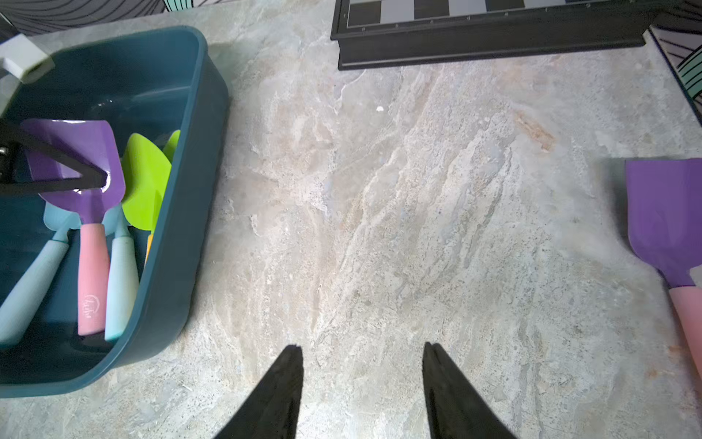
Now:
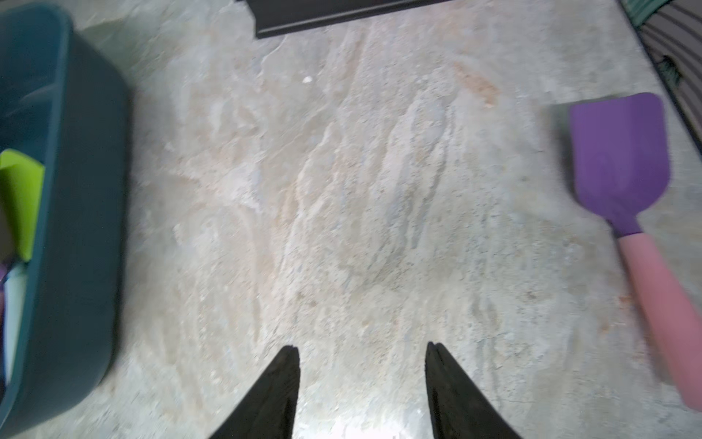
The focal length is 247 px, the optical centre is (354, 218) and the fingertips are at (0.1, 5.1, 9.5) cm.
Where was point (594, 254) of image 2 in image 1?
[643, 301]
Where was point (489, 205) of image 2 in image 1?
[540, 239]
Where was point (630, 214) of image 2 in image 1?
[682, 268]
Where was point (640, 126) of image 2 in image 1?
[694, 187]
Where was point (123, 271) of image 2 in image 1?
[204, 248]
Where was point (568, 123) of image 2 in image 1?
[623, 176]
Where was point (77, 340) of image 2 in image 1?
[170, 298]
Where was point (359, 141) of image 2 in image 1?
[422, 166]
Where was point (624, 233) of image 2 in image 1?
[675, 284]
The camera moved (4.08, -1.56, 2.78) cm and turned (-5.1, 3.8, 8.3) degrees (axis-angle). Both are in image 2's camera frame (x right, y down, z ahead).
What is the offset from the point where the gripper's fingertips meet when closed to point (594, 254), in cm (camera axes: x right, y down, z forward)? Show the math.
Match in image 1: (643, 301)
Lens distortion: small, but non-square pixels can throw off triangulation
Estimated depth ≈ 19.3 cm
Right of the camera = (x - centre x) · depth / focal length = (594 - 354) · 19.3 / 247 = 18.8 cm
Down from the camera = (y - centre y) · depth / focal length = (254 - 218) · 19.3 / 247 = 2.8 cm
From the fingertips = (right, down, depth) - fingertips = (18.8, 2.8, 19.3) - (0.1, 5.1, 9.5) = (18.7, -2.3, 9.8) cm
Between the fingers? no
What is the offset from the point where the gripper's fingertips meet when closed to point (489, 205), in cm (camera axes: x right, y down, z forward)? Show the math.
Match in image 1: (540, 239)
Lens distortion: small
Corrected for the turn = (540, 239) rotated by (5.1, -3.8, -8.3) degrees = (515, 192)
Shift in x = 515 - 489 = 26 px
Pixels from centre = 515 - 354 = 161 px
Depth = (focal length · move right - pixels from centre · move ahead) / shift = (247 · 4.08 - 161 · 2.78) / 26 = (1007.76 - 447.58) / 26 = 560.18 / 26 = 21.5 cm
Right of the camera = (x - centre x) · depth / focal length = (489 - 354) · 21.5 / 247 = 11.8 cm
Down from the camera = (y - centre y) · depth / focal length = (205 - 218) · 21.5 / 247 = -1.1 cm
From the fingertips = (right, down, depth) - fingertips = (11.8, -1.1, 21.5) - (0.1, 5.1, 9.5) = (11.7, -6.2, 12.0) cm
Between the fingers? no
